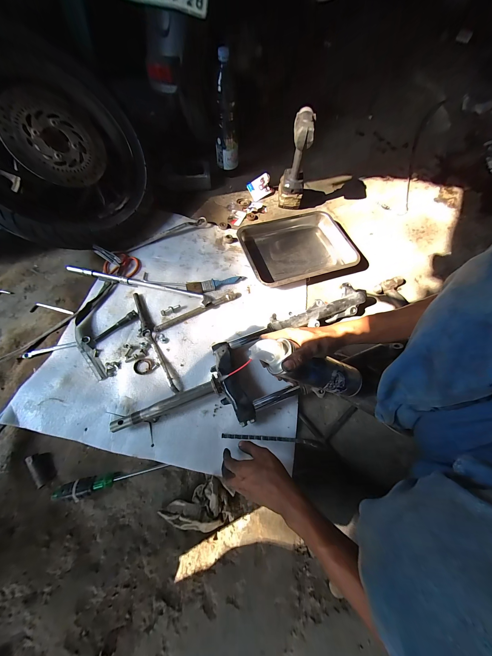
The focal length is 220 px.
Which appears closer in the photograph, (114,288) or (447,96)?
(114,288)

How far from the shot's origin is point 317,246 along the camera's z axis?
2.535 ft

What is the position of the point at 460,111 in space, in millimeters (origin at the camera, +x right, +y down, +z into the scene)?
(1014, -1024, 1051)

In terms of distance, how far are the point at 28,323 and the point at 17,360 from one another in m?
0.101

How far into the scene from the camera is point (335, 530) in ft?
1.023

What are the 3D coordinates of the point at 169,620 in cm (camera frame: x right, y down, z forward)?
(-13.2, 50.2, 38.2)

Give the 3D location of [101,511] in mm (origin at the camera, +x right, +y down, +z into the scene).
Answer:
(-295, 373, 453)

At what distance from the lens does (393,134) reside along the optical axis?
100.2cm

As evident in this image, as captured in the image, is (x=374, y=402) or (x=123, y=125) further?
(x=123, y=125)

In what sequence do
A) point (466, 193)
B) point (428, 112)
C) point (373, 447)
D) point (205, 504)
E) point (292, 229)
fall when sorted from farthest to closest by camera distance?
point (428, 112) → point (466, 193) → point (292, 229) → point (373, 447) → point (205, 504)

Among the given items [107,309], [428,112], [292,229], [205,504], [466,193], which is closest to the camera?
[205,504]

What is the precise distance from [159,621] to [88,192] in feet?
3.156

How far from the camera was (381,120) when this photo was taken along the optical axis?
100.1 cm

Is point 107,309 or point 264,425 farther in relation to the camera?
point 107,309

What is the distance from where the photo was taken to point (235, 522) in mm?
458

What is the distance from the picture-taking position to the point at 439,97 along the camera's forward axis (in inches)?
42.05

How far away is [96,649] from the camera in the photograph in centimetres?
37.1

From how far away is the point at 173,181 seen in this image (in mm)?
819

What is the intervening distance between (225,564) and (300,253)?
2.633 ft

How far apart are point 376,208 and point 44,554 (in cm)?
135.8

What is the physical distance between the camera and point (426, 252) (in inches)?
31.84

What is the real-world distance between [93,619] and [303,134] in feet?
3.755

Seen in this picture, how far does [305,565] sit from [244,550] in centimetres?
12.1
